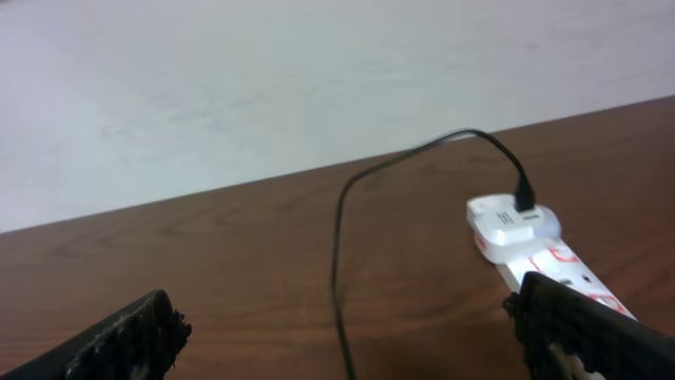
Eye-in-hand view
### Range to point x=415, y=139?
59.3 cm

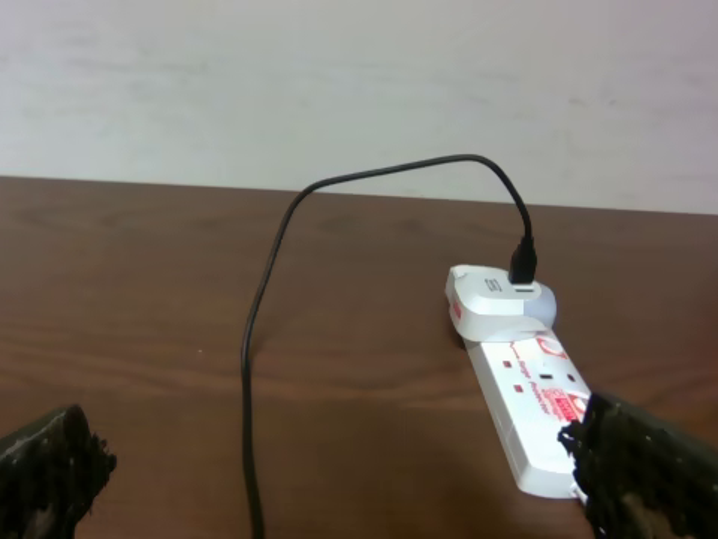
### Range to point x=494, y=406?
31.9 cm

